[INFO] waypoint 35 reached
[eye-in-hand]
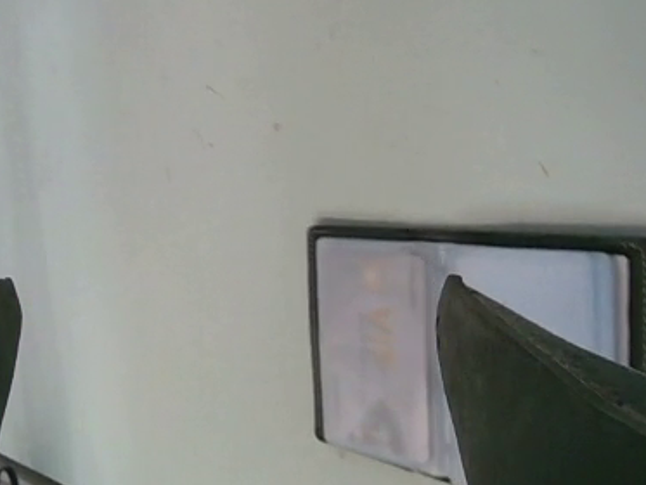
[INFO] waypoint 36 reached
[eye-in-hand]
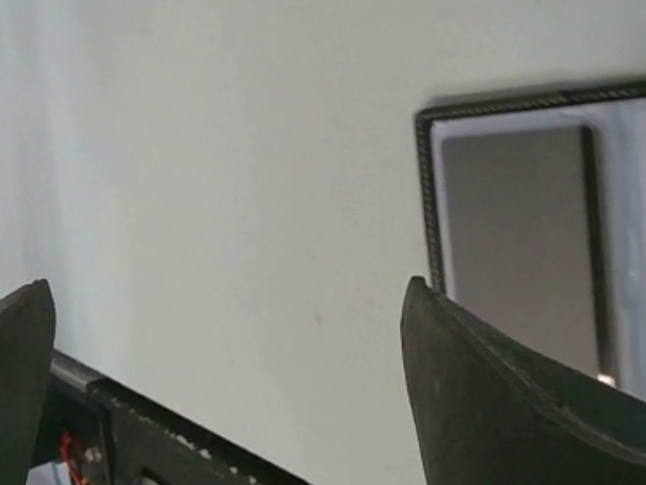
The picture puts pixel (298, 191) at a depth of thirteen inches.
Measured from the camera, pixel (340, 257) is thirteen inches away.
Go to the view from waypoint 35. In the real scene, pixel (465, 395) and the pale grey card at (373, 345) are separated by eight inches, point to point.
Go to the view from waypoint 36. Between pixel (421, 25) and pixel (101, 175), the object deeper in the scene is pixel (101, 175).
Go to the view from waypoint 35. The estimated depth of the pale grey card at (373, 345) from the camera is thirteen inches.
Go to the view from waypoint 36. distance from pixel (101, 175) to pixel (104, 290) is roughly three inches
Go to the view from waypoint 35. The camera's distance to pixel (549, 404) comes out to four inches.
